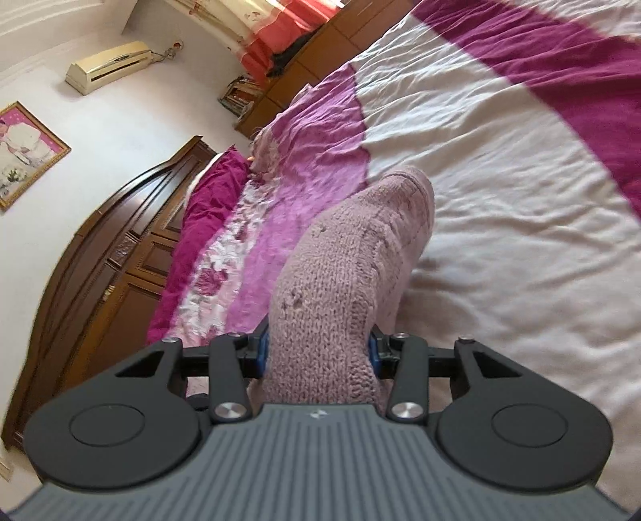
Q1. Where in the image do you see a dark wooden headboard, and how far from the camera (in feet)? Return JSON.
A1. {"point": [120, 241], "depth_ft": 4.0}

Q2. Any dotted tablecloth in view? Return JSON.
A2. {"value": false}

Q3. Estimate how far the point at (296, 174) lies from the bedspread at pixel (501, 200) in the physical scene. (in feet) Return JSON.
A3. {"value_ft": 2.2}

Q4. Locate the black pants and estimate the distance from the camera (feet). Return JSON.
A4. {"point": null, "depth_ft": null}

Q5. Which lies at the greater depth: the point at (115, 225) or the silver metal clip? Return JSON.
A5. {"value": null}

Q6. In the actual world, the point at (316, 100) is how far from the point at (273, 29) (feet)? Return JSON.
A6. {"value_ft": 5.0}

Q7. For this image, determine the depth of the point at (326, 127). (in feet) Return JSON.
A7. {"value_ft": 2.5}

